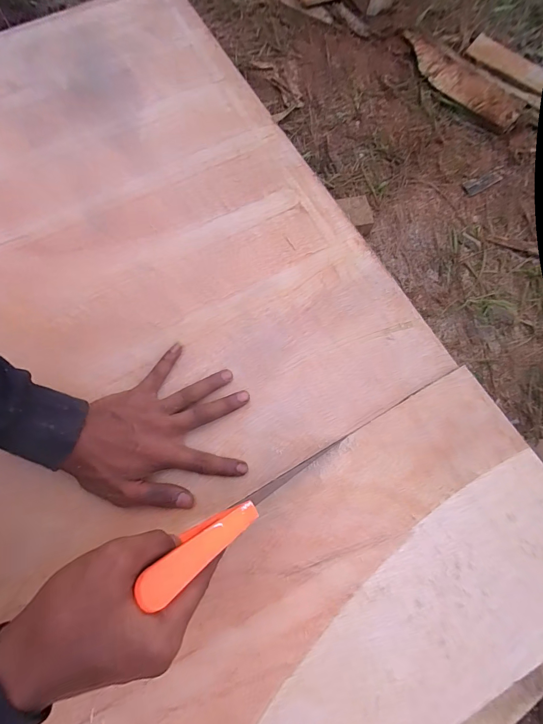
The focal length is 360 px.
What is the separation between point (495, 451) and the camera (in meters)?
0.367

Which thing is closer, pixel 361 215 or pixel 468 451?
pixel 468 451

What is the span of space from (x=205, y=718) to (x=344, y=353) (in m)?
0.359

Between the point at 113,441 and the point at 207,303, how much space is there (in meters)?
0.181

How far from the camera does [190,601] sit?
0.760ft

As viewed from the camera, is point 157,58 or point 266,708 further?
point 157,58

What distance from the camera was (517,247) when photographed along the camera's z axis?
2.109ft

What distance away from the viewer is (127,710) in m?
0.319

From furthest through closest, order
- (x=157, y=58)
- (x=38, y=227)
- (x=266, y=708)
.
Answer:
(x=157, y=58)
(x=38, y=227)
(x=266, y=708)

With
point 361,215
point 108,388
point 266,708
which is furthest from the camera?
point 361,215

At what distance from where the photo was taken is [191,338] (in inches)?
16.24

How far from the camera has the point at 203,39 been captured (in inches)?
20.69

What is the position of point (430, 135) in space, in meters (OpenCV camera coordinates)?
(0.302, -0.431, 0.692)

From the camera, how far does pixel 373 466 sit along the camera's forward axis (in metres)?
0.370

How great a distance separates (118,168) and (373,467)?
0.478 m

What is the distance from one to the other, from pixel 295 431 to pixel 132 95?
500 millimetres

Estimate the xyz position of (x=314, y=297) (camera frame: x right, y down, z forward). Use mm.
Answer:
(51, -76, 429)

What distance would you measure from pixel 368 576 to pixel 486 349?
1.437 feet

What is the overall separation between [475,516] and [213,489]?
0.257 metres

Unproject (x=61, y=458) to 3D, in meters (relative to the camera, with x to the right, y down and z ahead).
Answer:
(-0.189, 0.087, 0.327)

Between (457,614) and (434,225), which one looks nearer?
(457,614)

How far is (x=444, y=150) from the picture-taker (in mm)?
690

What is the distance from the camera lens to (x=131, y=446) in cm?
34.3
